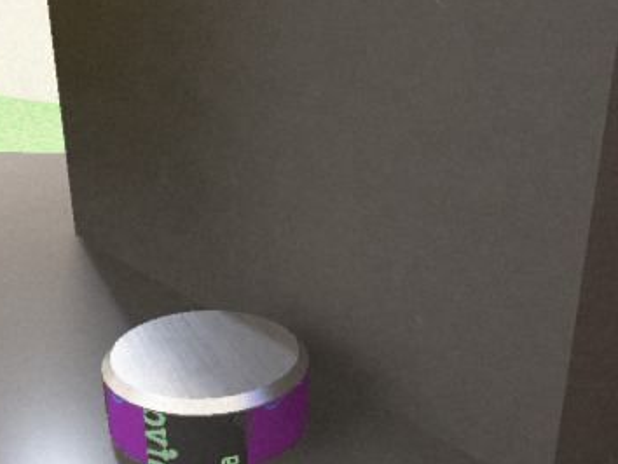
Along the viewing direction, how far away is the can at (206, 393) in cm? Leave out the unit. 28.8
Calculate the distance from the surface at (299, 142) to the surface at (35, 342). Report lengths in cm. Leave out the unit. 17.5
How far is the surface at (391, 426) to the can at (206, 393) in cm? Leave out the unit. 8.7
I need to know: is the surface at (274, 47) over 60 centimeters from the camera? No.
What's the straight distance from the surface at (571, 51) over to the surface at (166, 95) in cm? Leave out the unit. 22.9
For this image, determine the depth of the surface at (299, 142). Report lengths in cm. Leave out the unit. 35.1
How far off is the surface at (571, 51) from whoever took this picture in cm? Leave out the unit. 25.1
